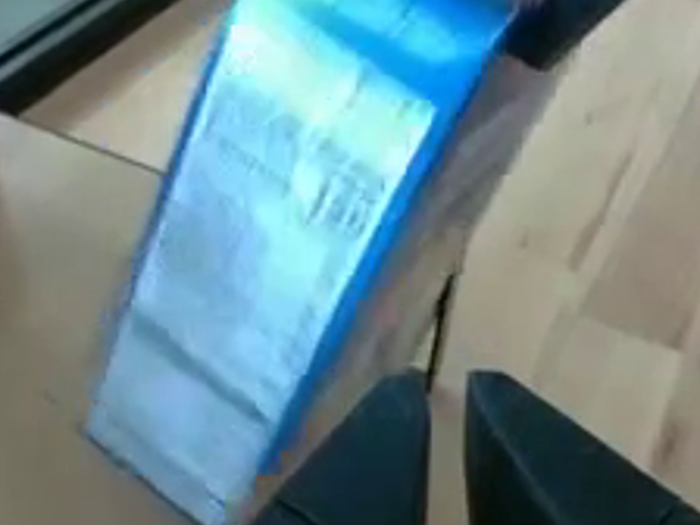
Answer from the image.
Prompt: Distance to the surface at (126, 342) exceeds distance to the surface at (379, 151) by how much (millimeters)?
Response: 40 mm.

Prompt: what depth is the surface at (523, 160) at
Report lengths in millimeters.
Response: 422 mm.

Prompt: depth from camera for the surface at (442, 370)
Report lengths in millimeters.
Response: 330 mm.

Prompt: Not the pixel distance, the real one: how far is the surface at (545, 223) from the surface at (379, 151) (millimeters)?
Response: 246 mm.

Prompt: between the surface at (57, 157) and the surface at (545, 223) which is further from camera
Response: The surface at (545, 223).

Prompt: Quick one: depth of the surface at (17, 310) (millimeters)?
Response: 271 mm.

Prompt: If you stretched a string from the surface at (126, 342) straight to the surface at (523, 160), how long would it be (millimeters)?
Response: 260 mm.

